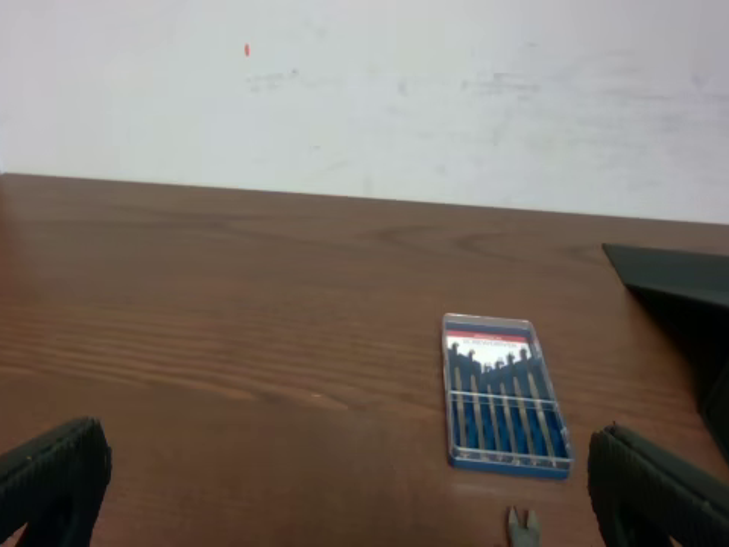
What's the z-distance of the spot at pixel (87, 28) from the camera?
(A) 549mm
(B) 299mm
(A)
Estimate the distance between the camera and the spot at pixel (295, 177).
(A) 611mm
(B) 322mm
(A)
the depth at the spot at pixel (175, 433)?
(A) 857mm
(B) 507mm
(C) 1448mm
(D) 300mm
(D)
depth from camera for the spot at pixel (450, 263)
(A) 490mm
(B) 99mm
(C) 287mm
(D) 168mm
(A)
